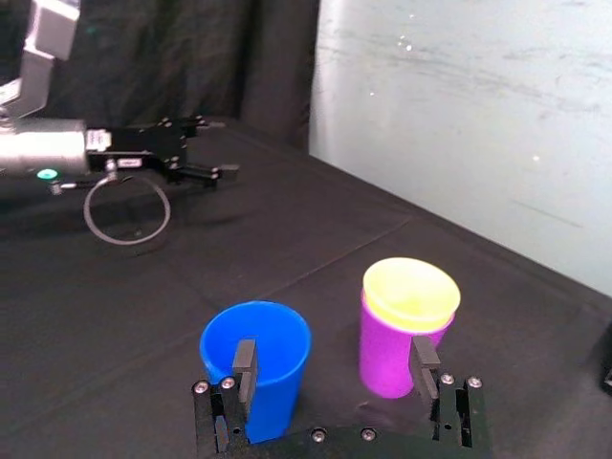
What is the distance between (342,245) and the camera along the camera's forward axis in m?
0.46

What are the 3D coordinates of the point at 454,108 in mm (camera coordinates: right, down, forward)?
(290, -255, 752)

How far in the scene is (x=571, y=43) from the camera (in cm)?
57.7

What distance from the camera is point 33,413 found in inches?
10.16

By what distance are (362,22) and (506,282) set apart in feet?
2.33

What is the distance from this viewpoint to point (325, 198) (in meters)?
0.57

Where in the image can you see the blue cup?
(256,359)

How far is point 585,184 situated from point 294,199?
1.578ft

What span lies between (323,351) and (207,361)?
0.450ft

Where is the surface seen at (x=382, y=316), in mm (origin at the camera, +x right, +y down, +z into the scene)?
(47, 52, 243)

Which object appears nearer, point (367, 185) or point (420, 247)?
point (420, 247)

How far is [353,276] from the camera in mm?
414

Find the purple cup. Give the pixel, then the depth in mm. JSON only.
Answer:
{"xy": [387, 359], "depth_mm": 258}

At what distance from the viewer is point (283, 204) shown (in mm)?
545

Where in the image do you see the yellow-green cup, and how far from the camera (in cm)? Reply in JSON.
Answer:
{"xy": [411, 292], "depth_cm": 27.0}

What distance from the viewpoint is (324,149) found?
1.09 metres

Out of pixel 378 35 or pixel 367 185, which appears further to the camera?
pixel 378 35

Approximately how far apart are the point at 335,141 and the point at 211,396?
0.97m

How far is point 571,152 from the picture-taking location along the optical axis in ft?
2.02

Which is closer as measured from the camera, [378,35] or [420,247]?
[420,247]
